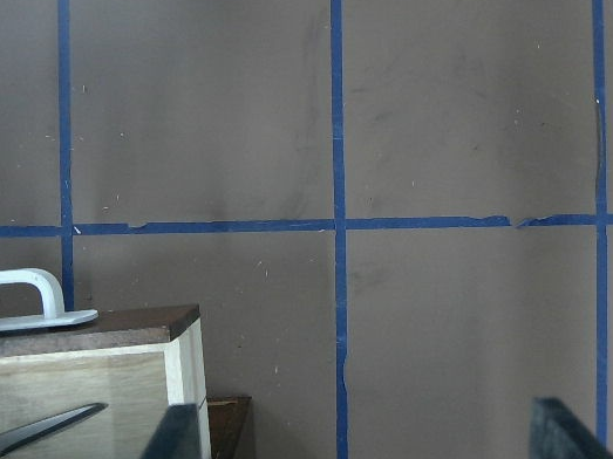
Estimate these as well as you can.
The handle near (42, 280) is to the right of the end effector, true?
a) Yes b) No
b)
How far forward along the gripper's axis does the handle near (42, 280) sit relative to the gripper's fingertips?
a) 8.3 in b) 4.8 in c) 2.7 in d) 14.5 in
a)
